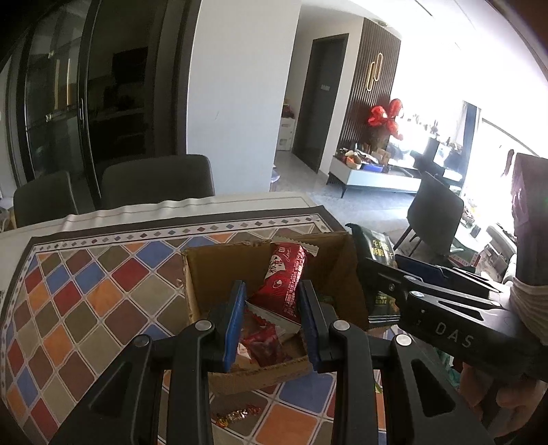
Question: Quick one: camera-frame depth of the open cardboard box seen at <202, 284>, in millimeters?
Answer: 263

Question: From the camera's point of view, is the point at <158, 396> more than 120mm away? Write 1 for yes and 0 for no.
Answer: 0

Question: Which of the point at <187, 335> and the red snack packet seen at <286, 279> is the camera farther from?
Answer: red snack packet seen at <286, 279>

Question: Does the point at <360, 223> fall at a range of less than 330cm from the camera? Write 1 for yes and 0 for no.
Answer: 1

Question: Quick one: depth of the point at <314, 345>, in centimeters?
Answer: 7.3

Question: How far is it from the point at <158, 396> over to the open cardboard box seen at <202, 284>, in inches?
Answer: 8.6

